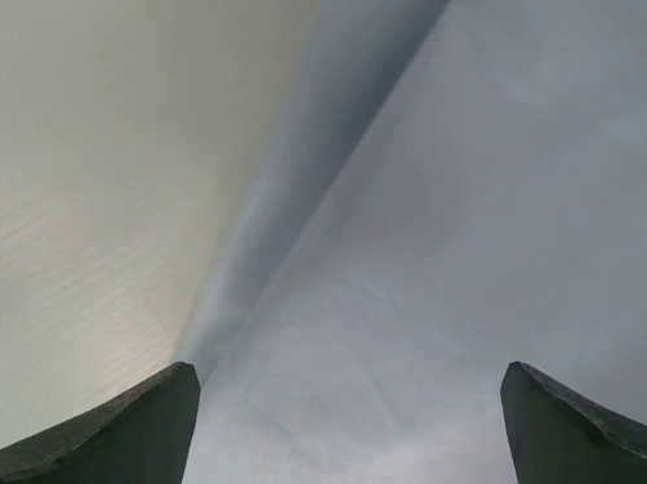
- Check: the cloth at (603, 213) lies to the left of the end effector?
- no
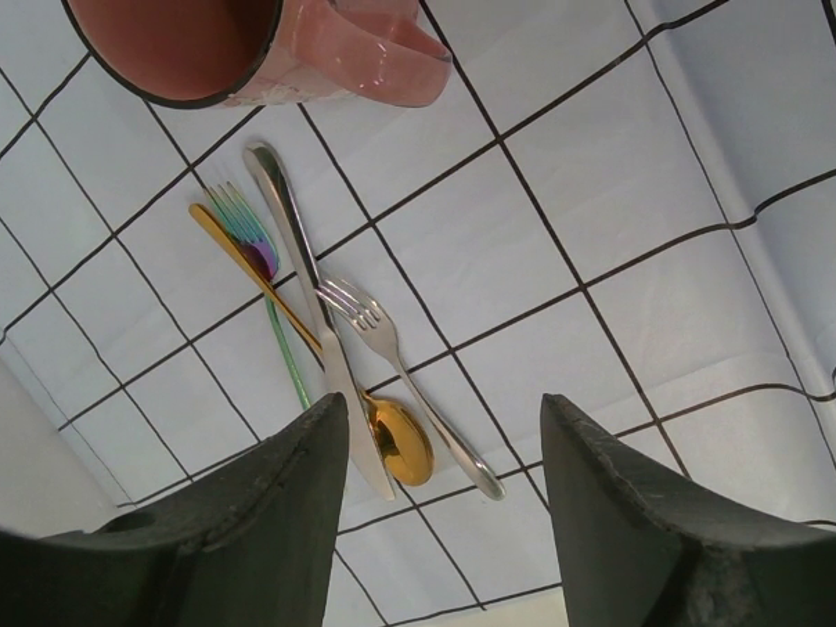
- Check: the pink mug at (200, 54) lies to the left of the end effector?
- yes
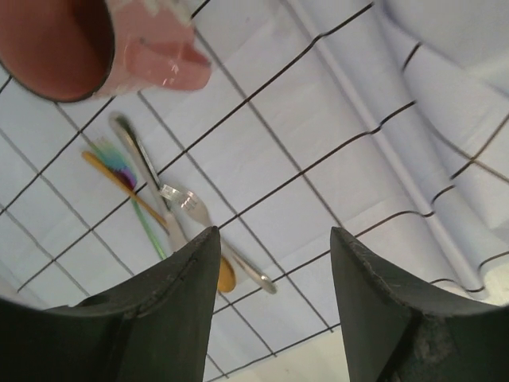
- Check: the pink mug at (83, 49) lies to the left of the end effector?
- yes
